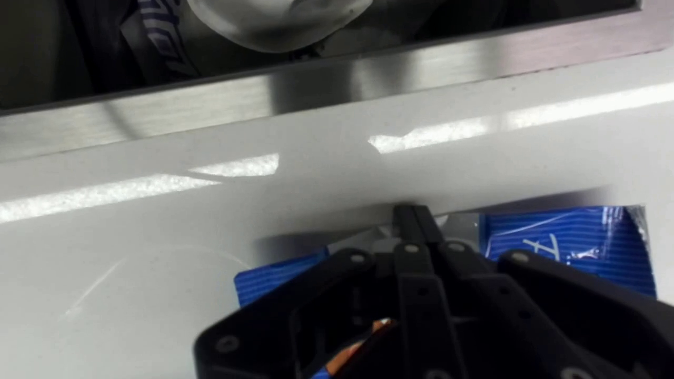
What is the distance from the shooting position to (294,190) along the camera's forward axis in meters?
0.165

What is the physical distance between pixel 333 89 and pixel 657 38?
0.139m

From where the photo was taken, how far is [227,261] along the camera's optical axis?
0.558 ft

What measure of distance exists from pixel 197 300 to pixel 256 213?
0.049 metres

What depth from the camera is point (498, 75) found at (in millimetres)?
160

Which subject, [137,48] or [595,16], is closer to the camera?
[595,16]

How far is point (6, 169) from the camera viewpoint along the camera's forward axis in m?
0.150

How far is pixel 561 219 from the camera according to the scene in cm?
16.5

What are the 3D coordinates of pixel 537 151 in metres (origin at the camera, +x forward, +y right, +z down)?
(0.172, 0.088, -0.017)

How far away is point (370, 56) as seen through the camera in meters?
0.153

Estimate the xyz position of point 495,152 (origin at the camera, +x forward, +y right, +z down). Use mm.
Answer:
(170, 68, -17)

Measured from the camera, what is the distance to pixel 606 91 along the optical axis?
168 mm

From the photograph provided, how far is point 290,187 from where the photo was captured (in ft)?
0.538

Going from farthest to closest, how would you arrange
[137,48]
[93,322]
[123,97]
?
[137,48] → [93,322] → [123,97]

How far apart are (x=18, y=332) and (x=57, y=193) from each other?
68 mm

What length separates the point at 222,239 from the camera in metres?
0.167

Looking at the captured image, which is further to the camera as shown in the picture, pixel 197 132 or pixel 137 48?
pixel 137 48

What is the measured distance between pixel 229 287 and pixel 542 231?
0.139 m

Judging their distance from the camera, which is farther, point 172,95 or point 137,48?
point 137,48

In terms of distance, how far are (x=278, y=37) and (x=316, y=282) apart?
24.6 cm

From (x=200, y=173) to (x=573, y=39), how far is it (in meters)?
0.163

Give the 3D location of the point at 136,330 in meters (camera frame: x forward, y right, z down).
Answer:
(0.174, -0.092, 0.063)

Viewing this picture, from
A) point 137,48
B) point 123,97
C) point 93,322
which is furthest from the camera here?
point 137,48
